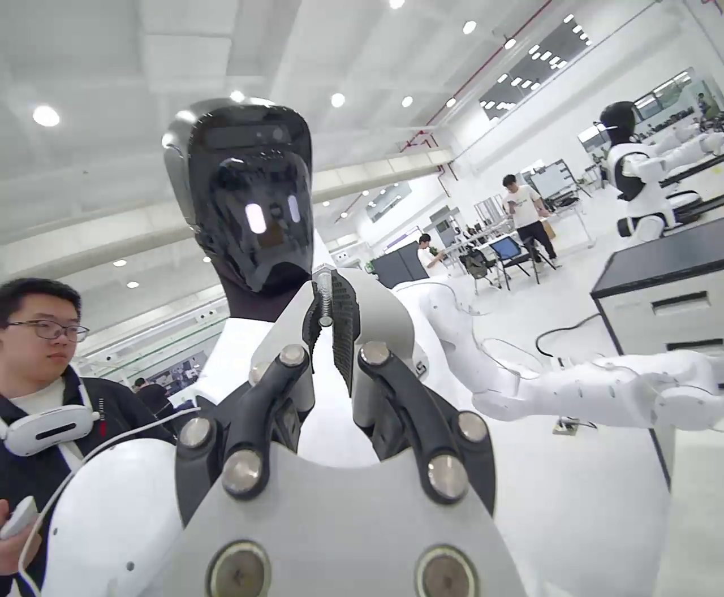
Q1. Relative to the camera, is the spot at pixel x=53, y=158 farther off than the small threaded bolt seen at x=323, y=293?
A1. Yes.

